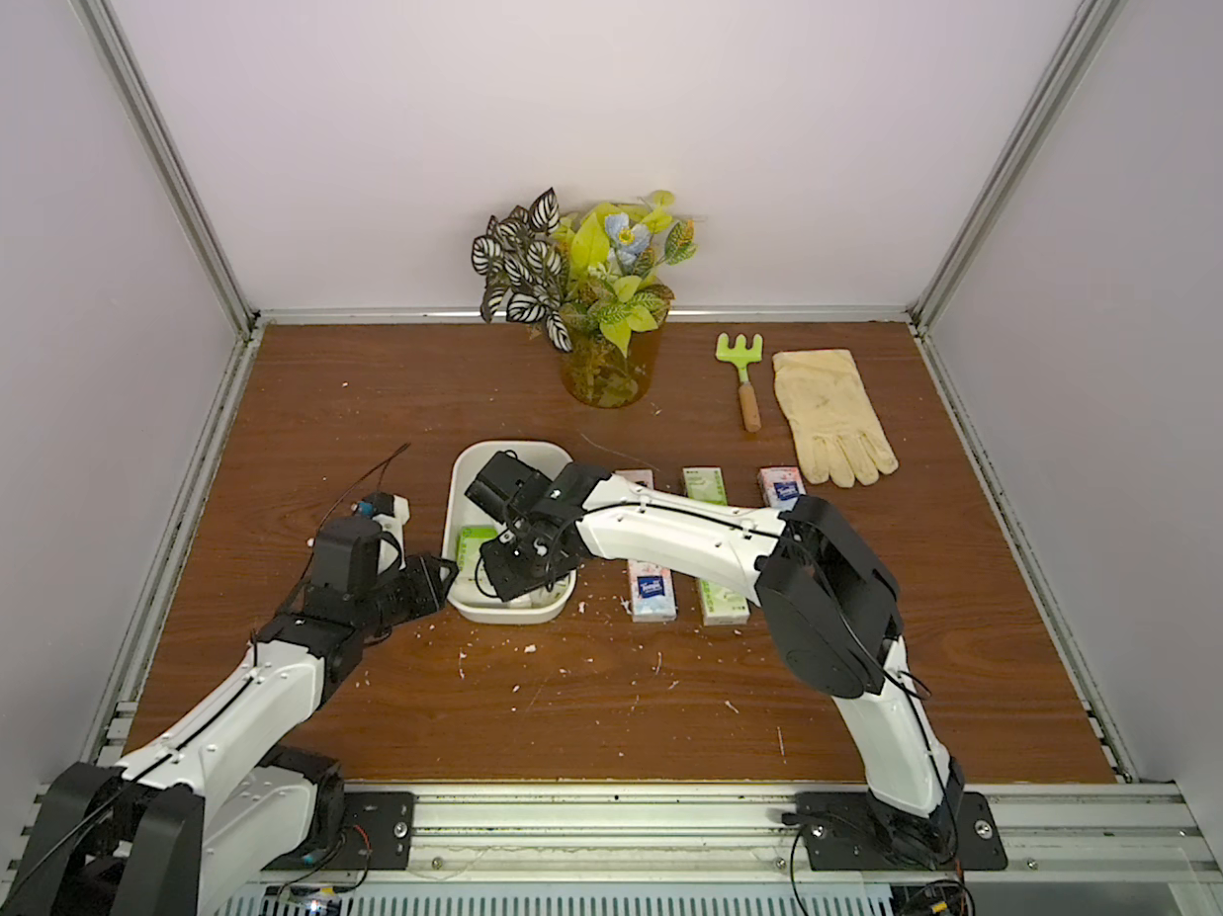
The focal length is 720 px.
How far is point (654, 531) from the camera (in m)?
0.593
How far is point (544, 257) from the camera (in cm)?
96.1
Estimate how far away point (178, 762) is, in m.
0.465
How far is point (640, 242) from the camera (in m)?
0.963
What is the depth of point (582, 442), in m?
1.075
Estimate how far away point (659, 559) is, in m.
0.600
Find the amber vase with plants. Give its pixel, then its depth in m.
(593, 274), 0.983 m
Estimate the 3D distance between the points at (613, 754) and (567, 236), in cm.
65.2
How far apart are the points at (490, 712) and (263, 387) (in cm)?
62.2
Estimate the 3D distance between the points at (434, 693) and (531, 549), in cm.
29.0
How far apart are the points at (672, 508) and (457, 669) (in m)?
0.413
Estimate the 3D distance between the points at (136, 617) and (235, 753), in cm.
57.0
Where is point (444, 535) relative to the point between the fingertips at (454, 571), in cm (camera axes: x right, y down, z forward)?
-1.5, -4.1, 1.9
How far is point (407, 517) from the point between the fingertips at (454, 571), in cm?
10.1
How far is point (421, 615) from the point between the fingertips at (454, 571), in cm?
10.4
